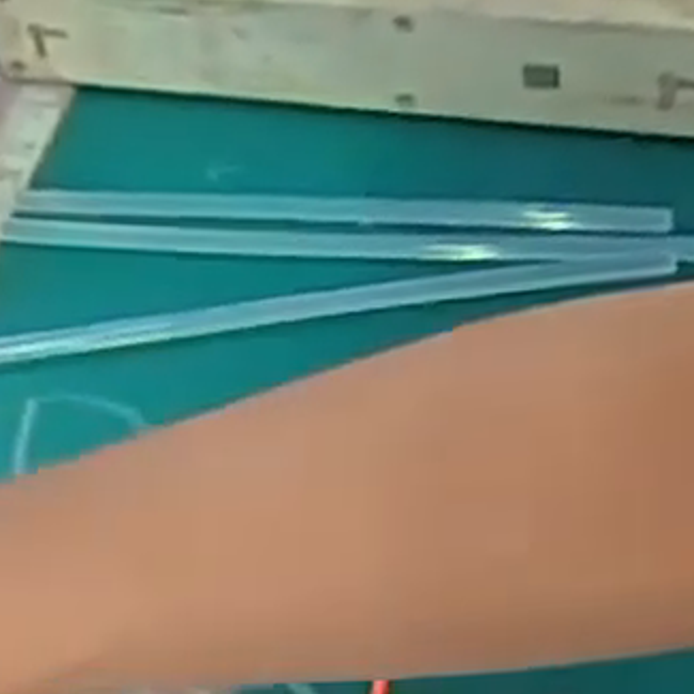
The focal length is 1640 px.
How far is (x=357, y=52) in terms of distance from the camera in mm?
630

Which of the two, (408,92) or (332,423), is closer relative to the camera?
(332,423)

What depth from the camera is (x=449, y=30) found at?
614mm

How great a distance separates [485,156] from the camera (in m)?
0.621

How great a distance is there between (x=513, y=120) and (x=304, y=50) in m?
0.084

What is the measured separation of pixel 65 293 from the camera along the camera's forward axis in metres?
0.576

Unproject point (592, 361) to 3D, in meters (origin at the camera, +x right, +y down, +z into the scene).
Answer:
(0.051, 0.003, 0.350)

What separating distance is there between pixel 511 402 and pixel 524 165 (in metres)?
0.292

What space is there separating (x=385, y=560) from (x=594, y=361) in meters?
0.061

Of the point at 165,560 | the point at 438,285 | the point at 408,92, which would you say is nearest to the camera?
the point at 165,560

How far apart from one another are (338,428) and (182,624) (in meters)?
0.052

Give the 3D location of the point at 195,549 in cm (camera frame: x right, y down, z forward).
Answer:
(-3.1, 4.2, 33.4)

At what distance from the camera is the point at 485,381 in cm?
35.0

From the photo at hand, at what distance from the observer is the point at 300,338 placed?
0.559m

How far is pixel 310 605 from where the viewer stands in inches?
13.36

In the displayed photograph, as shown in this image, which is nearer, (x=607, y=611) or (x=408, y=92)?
(x=607, y=611)

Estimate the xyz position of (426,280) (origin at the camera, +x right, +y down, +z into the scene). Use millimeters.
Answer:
(27, -23, 573)

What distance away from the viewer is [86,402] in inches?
21.34

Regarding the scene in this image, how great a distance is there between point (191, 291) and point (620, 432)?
0.262 meters

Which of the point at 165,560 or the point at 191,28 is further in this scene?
the point at 191,28

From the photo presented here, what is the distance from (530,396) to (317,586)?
0.195ft

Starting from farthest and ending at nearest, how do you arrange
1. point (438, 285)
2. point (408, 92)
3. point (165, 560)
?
1. point (408, 92)
2. point (438, 285)
3. point (165, 560)

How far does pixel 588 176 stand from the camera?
0.620m
